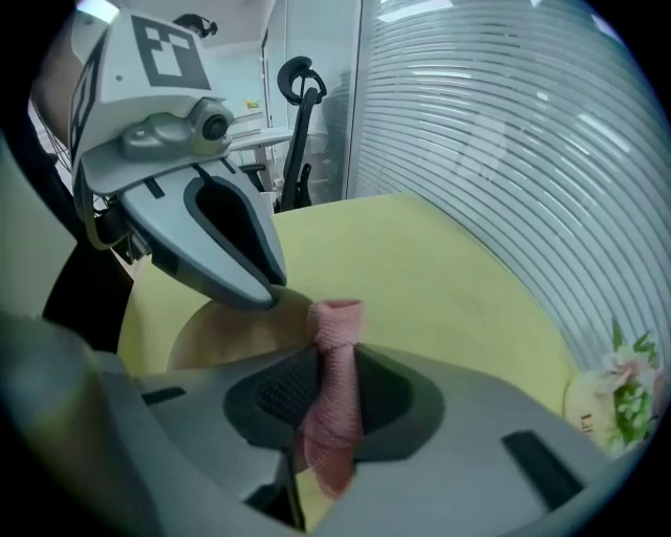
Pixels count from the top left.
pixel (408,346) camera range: 13.3 cm
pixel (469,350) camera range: 12.4 cm
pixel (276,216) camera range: 26.3 cm
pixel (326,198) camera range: 86.5 cm
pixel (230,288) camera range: 7.6 cm
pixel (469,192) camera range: 24.9 cm
